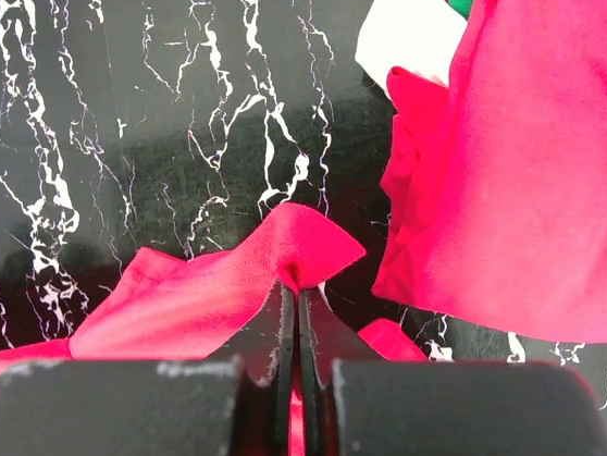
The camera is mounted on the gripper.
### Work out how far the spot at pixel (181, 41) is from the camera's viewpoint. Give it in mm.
342 millimeters

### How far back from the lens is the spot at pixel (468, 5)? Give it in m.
0.207 meters

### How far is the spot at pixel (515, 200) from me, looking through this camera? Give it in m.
0.208 meters

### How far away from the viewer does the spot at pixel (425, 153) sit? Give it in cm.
23.7 centimeters

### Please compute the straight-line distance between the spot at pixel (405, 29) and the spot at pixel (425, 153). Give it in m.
0.069 meters

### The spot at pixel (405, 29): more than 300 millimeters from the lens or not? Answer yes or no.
no

